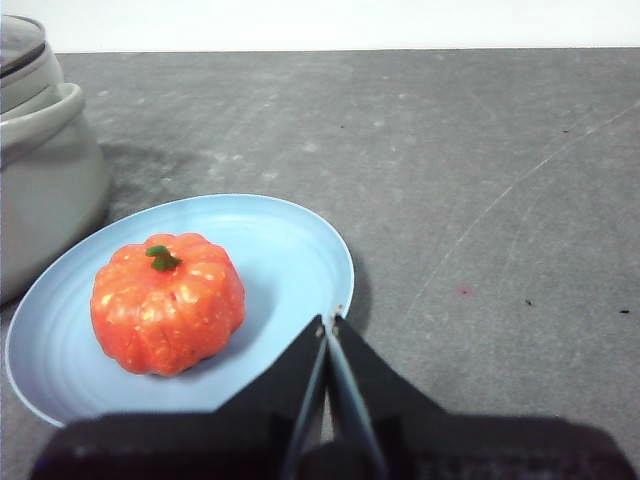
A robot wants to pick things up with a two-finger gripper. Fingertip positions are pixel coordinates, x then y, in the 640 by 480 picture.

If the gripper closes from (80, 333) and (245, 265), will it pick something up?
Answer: Yes

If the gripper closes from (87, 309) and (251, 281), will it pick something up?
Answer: Yes

